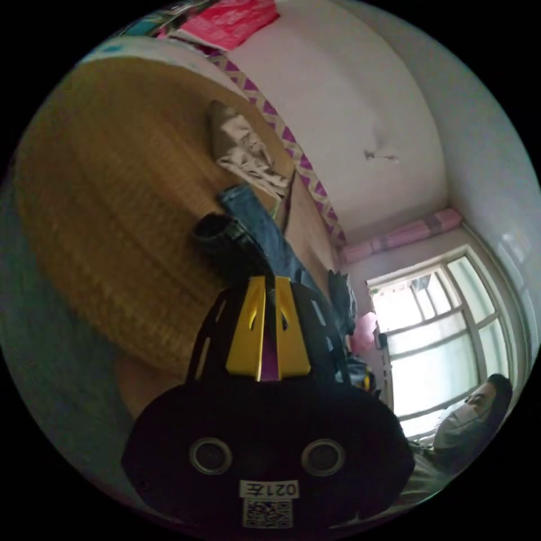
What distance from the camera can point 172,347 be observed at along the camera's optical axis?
0.227m

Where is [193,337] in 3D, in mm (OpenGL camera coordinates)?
(-149, -113, -260)

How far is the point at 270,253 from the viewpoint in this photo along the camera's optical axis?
1.955ft

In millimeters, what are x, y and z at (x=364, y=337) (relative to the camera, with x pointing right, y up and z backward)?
(930, -640, -1429)

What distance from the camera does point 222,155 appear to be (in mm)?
398

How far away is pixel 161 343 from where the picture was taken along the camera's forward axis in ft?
0.707

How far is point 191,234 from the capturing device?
31.8 centimetres

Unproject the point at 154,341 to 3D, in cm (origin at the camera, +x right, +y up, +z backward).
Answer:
(-19.9, -10.9, -20.9)

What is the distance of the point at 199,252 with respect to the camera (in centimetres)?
32.6

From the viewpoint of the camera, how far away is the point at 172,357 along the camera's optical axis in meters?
0.226

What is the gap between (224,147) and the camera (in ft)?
1.312

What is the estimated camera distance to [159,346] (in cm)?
21.4
